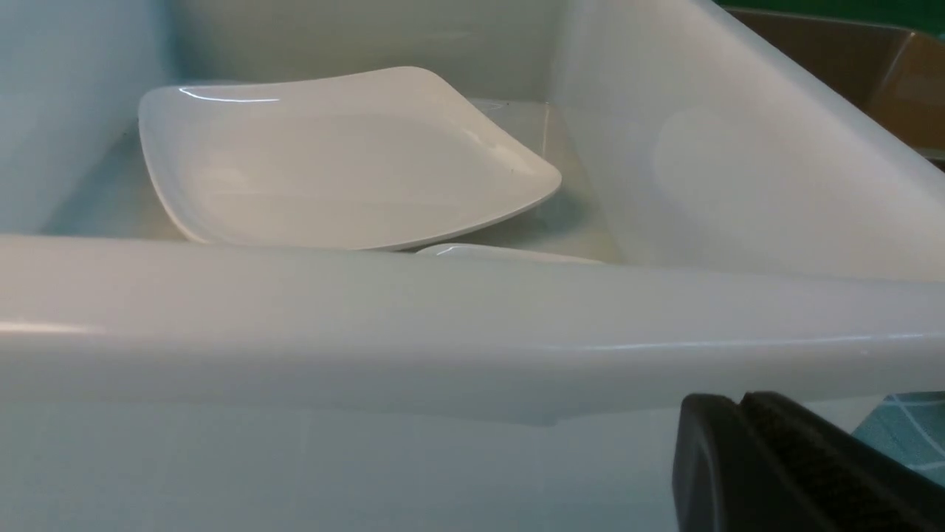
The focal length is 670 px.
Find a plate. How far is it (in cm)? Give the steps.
Pixel: (356, 161)
Endpoints: (152, 179), (525, 147)
Size in pixels = sqrt((525 - 152)^2 + (179 - 147)^2) = 374 px
Actual size: about 25.1 cm
Depth = focal length * actual size / size in pixels = 670 * 25.1 / 374 = 45.0 cm
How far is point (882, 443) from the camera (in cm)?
30.5
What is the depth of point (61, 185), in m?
0.399
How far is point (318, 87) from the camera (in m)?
0.556
